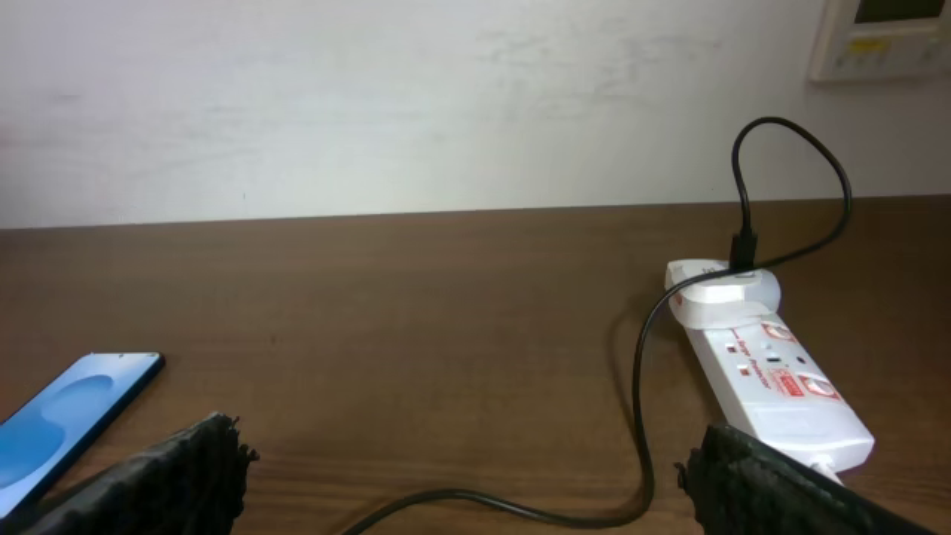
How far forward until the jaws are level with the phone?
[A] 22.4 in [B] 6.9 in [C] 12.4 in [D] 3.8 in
B
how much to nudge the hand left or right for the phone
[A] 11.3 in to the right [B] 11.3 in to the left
B
